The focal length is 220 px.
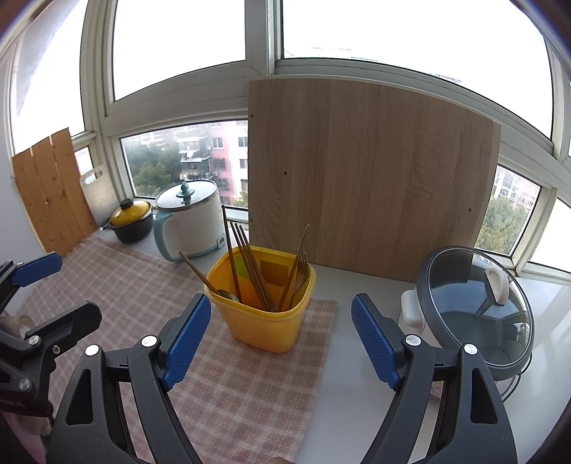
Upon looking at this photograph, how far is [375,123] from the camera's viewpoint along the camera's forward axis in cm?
34.2

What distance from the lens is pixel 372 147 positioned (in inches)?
14.38

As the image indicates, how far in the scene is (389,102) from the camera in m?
0.313

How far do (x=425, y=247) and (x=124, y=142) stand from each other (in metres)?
1.087

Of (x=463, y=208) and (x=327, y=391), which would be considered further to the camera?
(x=463, y=208)

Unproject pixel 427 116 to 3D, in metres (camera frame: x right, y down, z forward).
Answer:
(0.273, -0.227, 0.297)

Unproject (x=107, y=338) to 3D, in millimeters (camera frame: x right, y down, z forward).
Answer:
(-371, 217, 321)

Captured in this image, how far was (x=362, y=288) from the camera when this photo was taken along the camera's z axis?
1.487 ft

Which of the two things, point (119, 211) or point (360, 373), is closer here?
point (360, 373)

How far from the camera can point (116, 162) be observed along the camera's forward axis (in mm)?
684

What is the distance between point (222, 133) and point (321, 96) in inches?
12.61

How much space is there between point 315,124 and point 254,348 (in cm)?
42.7

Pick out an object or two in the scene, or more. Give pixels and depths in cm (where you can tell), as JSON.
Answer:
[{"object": "glass lid", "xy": [478, 307]}, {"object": "forks", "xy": [302, 271], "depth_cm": 32.0}, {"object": "spoon", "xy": [226, 295]}, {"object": "yellow container", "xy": [262, 307]}, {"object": "wooden board", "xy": [371, 178], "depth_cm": 39.2}]

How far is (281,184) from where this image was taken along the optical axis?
461mm

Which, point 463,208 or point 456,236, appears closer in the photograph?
point 463,208

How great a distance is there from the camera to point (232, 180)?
2.108 ft

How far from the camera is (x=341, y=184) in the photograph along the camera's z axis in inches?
16.48

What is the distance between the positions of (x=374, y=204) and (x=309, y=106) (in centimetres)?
23.3
